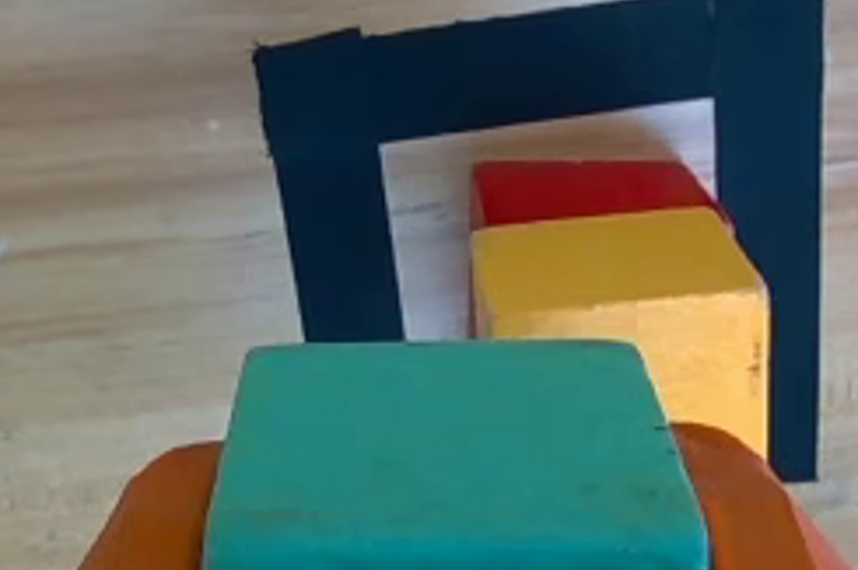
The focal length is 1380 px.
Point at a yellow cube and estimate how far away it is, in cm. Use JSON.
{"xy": [663, 285], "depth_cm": 19.0}
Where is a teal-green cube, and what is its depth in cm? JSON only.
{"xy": [453, 554], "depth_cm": 10.8}
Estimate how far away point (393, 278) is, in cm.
26.9
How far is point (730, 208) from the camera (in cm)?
26.3
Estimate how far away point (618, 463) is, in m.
0.12
